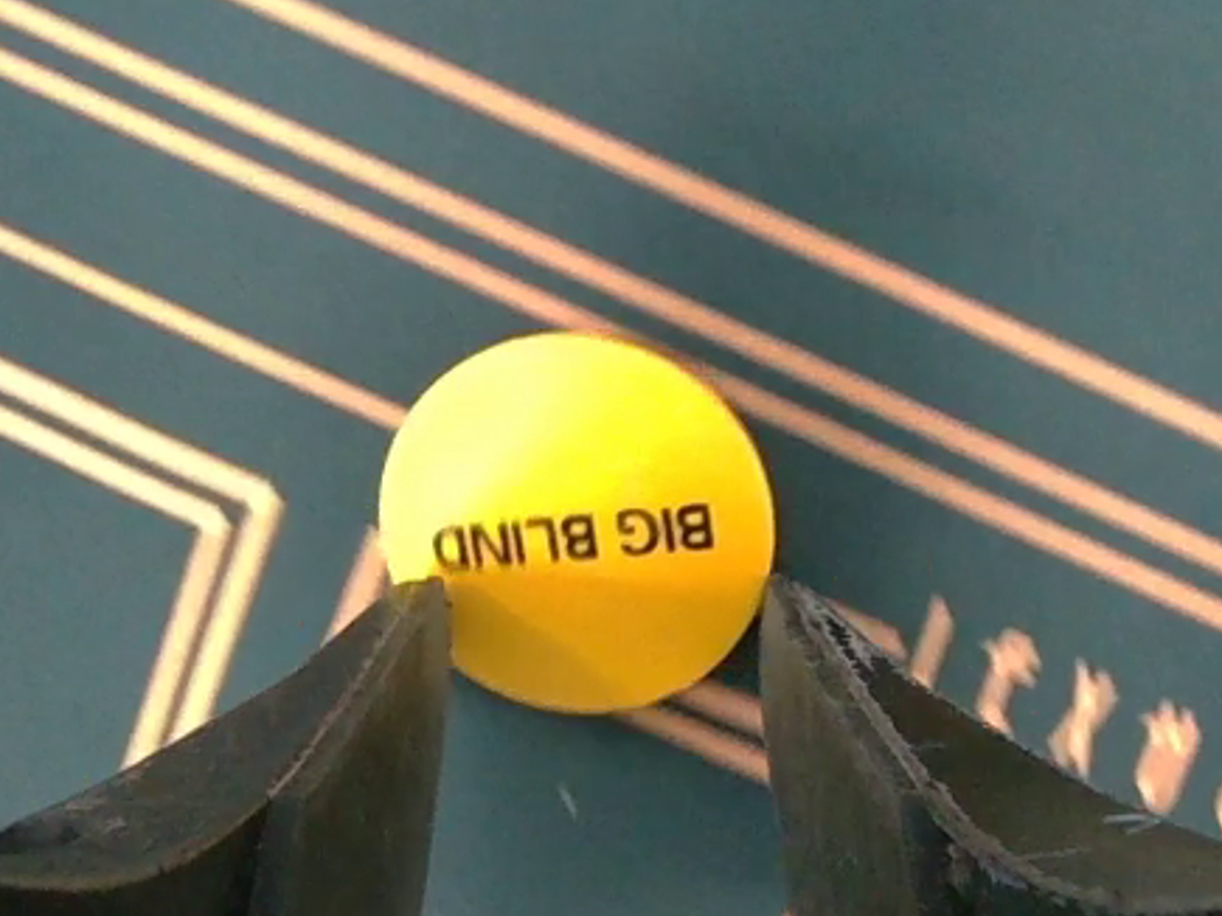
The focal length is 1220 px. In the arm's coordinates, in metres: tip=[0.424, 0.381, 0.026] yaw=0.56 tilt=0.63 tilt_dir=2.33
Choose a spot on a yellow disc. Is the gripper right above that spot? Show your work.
Yellow disc: at (577, 495)
Where the gripper would land: (596, 673)
Error right in the picture ≈ -0.002 m
Error up in the picture ≈ 0.024 m
Picture right, in the arm's axes = (cos(yaw), sin(yaw)) = (cos(0.56), sin(0.56)) = (0.847, 0.531)
Picture up, in the arm's axes = (-sin(yaw), cos(yaw)) = (-0.531, 0.847)
Move = error right · picture right + error up · picture up = -0.002 · (0.847, 0.531) + 0.024 · (-0.531, 0.847) = (-0.014, 0.019) m
New position = tip + move = (0.424, 0.381) + (-0.014, 0.019) = (0.410, 0.400) m
Distance to move = √((-0.014)² + 0.019²) = 0.024 m
Lined up (within 0.02 m)? 0.024 ≥ 0.02, so no
